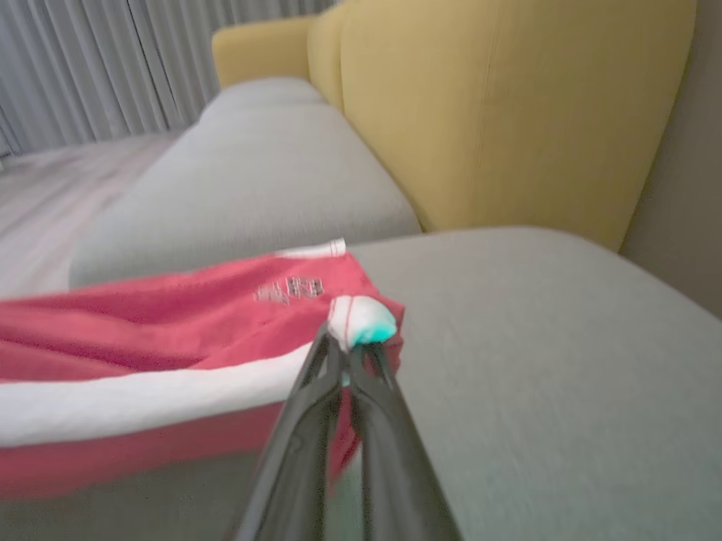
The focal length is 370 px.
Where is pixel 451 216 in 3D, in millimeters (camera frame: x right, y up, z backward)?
(141, 85, -600)

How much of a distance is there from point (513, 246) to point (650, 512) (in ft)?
0.914

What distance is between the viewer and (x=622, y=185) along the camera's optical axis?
571 millimetres

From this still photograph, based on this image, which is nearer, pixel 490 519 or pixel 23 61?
pixel 490 519

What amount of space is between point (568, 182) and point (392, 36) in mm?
447

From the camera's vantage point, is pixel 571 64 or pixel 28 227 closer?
pixel 571 64

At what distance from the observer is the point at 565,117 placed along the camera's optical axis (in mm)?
498

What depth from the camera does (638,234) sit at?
0.625m

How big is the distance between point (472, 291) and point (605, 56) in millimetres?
369

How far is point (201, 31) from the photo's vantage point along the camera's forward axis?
2.932m

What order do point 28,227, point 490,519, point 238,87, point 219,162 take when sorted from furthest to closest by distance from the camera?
point 238,87
point 28,227
point 219,162
point 490,519

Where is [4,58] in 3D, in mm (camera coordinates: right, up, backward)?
(-2723, 1637, -2691)

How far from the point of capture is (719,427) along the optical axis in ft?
0.680

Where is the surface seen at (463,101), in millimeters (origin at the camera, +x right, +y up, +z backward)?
(134, 221, -512)

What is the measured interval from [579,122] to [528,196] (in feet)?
0.350

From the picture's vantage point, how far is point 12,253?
134.9 centimetres

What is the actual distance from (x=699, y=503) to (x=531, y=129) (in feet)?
1.456

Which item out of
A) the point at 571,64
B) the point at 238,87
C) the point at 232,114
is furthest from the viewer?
the point at 238,87

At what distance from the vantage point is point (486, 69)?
0.476 meters

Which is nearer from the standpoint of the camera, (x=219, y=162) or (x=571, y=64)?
(x=571, y=64)

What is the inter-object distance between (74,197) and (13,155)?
6.350 feet

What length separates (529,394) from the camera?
22.8 centimetres

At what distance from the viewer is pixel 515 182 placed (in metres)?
0.537
